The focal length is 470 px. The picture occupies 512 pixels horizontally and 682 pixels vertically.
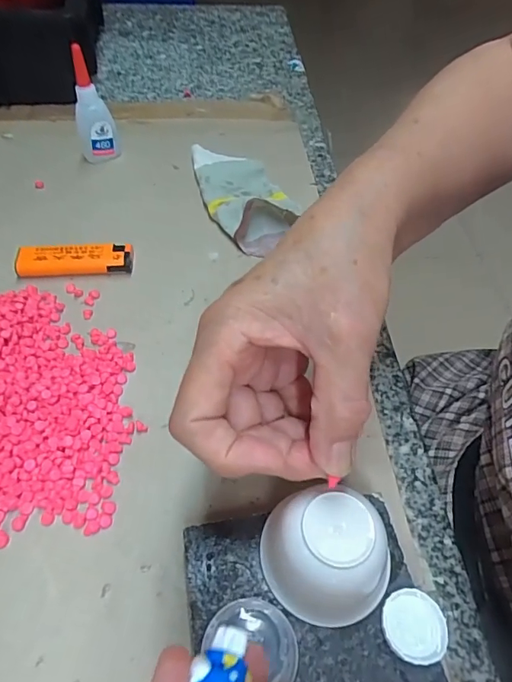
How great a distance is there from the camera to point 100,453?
0.834 feet

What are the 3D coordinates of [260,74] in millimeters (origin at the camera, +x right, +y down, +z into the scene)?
(5, -338, 590)

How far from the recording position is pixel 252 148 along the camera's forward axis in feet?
1.50

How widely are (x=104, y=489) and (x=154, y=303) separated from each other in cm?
13.5

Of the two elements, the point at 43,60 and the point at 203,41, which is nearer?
the point at 43,60

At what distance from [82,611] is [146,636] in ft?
0.10

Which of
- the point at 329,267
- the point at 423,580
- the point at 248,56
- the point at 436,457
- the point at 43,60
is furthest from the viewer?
the point at 248,56

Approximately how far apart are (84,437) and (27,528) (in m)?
0.05

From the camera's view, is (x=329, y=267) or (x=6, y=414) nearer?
(x=329, y=267)

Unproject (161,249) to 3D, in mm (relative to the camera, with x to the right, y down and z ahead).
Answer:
(-73, -71, 362)

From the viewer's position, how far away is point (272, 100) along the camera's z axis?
0.53 metres

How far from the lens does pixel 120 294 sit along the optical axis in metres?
0.33

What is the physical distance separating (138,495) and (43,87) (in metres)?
0.51

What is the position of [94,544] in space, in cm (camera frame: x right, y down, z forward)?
(-7.9, 9.9, 22.7)

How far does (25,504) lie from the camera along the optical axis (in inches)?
9.29

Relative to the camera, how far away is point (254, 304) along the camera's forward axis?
17.9 centimetres

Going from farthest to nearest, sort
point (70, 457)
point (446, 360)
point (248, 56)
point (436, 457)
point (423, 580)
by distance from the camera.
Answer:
point (248, 56), point (446, 360), point (436, 457), point (70, 457), point (423, 580)

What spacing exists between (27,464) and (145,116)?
400 mm

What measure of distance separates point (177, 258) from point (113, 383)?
0.387 ft

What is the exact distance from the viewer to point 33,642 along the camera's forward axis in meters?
0.20

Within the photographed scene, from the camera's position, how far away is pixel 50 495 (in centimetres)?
23.7

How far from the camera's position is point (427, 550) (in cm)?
23.9

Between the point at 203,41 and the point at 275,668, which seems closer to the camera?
the point at 275,668
